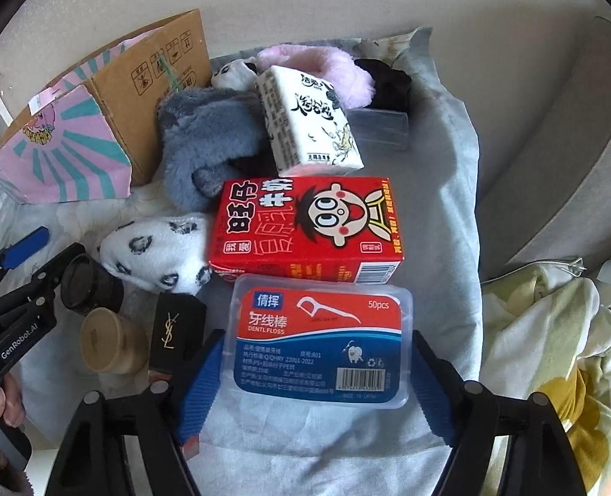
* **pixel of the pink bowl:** not in frame
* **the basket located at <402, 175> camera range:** not visible
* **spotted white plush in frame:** yes
